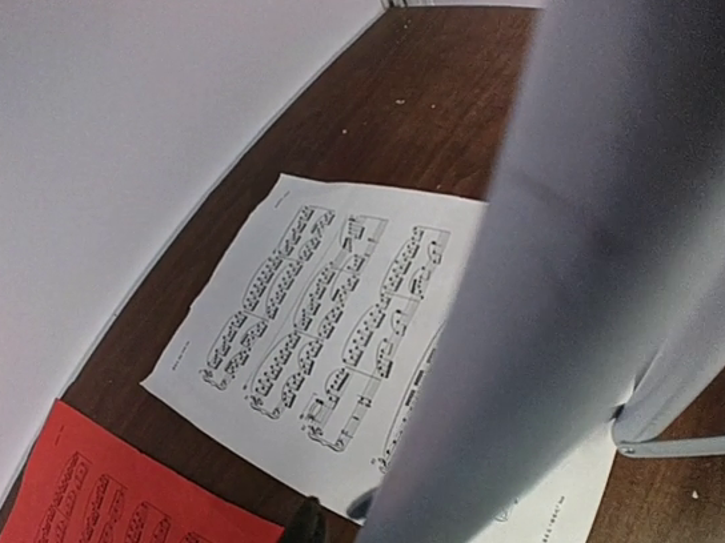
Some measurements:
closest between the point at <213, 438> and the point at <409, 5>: The point at <213, 438>
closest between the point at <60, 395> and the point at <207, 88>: The point at <60, 395>
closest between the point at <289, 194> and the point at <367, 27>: The point at <289, 194>
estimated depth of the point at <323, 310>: 28.4 cm
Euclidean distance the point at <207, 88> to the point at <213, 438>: 32.4 cm
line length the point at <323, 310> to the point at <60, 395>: 26.1 cm
